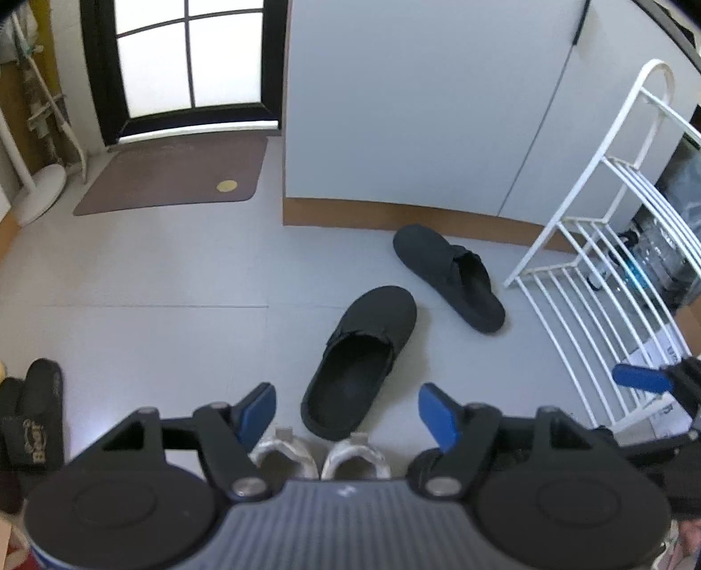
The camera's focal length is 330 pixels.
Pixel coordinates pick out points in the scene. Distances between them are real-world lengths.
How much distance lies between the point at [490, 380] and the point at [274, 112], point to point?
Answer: approx 0.914m
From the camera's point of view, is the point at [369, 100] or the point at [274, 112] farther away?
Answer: That would be the point at [274, 112].
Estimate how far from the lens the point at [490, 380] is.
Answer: The point at [490, 380] sits about 0.507m away.
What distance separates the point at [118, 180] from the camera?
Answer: About 0.742m.
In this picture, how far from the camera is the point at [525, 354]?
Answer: It's about 0.546m away.
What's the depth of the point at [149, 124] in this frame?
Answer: I'd say 0.843m.
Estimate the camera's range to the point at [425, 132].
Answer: About 0.498m.
